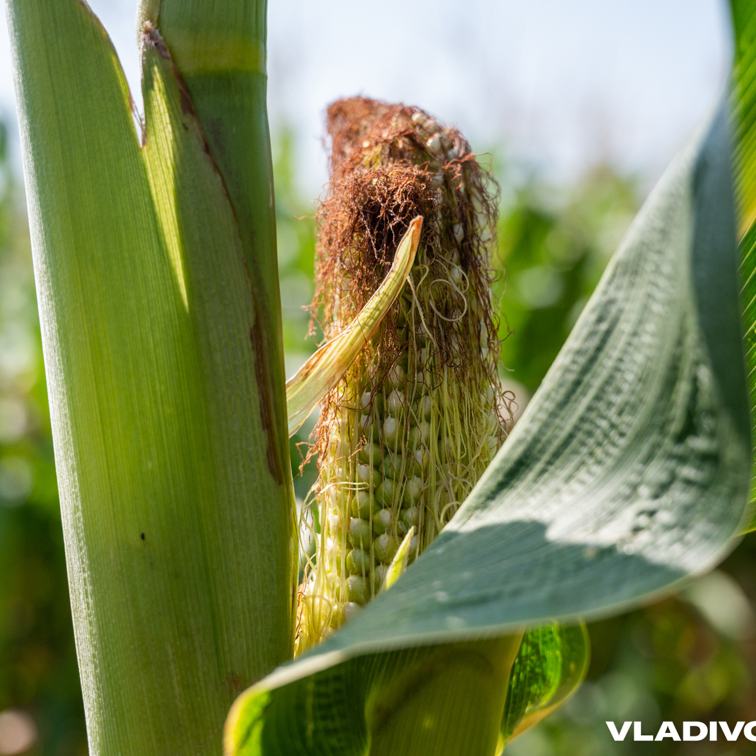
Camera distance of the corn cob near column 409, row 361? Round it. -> 0.22 metres
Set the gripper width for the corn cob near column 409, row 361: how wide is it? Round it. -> 0.04 metres
